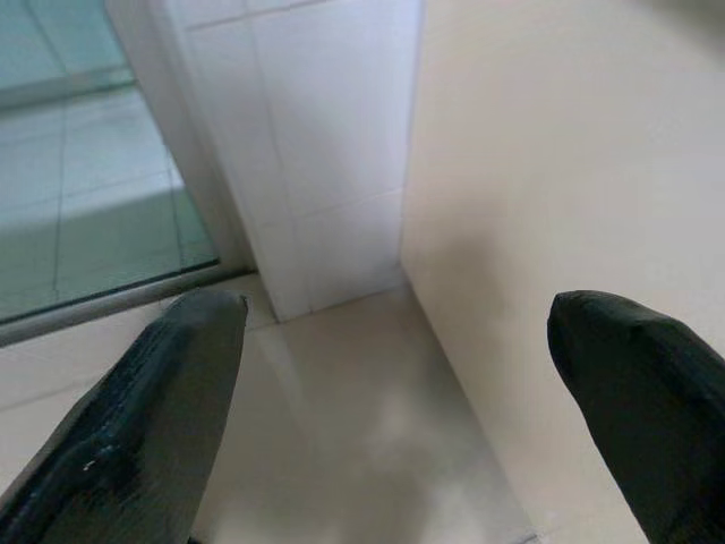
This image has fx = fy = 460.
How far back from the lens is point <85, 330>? Judging by eye, point <85, 330> is 0.852 m from the camera.
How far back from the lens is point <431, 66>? Judging by eye, point <431, 66> is 0.487 m from the camera.
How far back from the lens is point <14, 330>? Judging by eye, point <14, 330> is 0.844 m from the camera.
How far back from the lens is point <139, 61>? Judging by eye, point <139, 61> is 0.520 m from the camera.
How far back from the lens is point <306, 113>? Judging by eye, point <306, 113> is 0.561 m from the camera.
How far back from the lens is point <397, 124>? Judging by eye, point <397, 124> is 0.612 m from the camera.
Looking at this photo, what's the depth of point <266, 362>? The camera is separated from point <266, 362> by 0.834 m.
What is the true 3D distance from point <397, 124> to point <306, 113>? Point <306, 113> lies at a distance from point <397, 124> of about 0.127 m.
